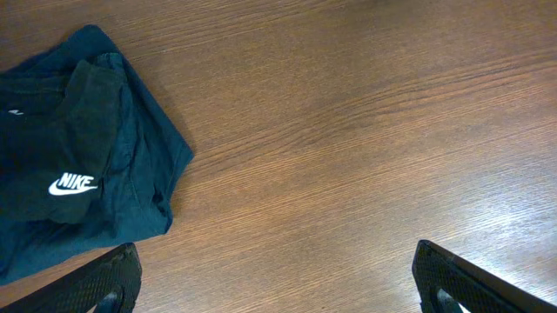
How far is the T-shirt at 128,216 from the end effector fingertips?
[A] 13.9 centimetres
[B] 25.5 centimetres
B
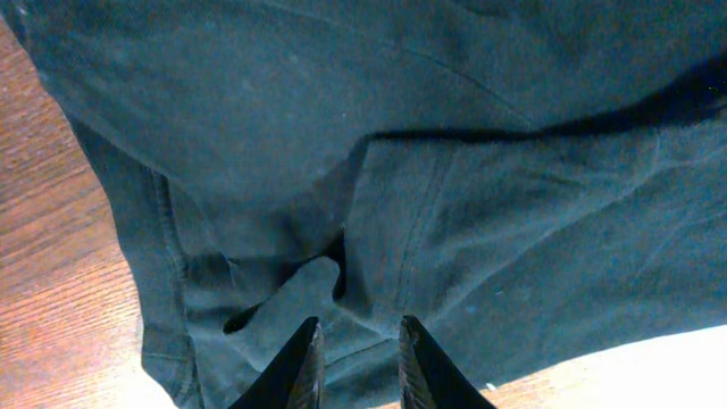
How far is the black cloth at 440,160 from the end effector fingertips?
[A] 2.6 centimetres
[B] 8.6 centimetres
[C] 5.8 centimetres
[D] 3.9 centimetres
C
